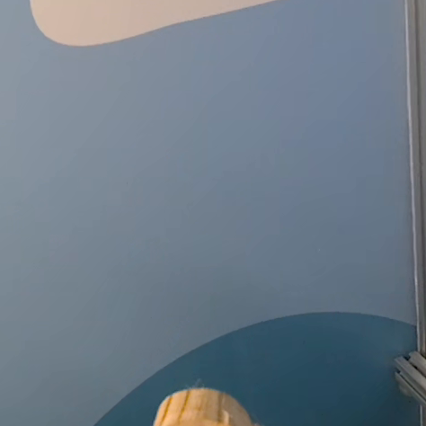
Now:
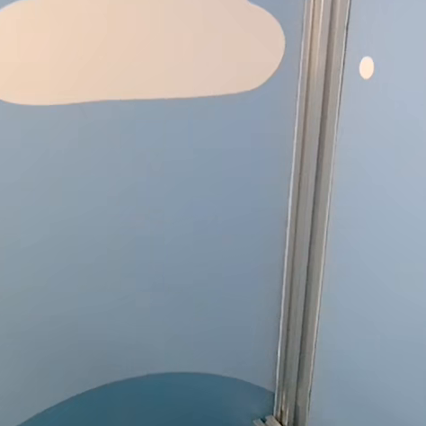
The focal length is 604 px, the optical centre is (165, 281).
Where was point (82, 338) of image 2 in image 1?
[188, 289]
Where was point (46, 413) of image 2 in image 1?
[161, 373]
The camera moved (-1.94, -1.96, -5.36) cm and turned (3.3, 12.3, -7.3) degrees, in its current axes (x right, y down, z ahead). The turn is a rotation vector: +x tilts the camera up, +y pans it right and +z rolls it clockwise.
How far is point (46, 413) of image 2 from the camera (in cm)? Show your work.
In image 1: (161, 373)
Lens distortion: small, but non-square pixels can throw off triangulation
Estimated depth ≈ 66.4 cm
